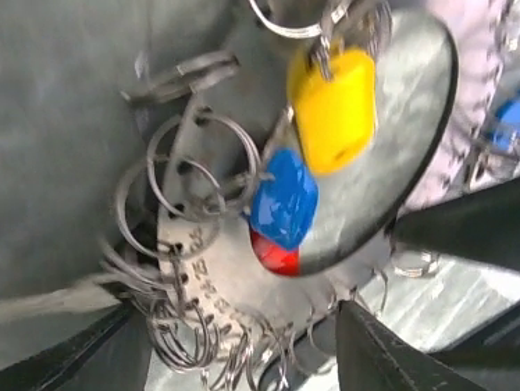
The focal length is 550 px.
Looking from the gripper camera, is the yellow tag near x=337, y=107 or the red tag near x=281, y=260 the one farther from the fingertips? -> yellow tag
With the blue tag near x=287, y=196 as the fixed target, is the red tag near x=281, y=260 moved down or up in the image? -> up
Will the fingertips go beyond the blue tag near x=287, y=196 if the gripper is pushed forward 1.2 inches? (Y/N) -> Y
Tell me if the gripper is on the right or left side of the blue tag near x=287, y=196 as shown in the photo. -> left
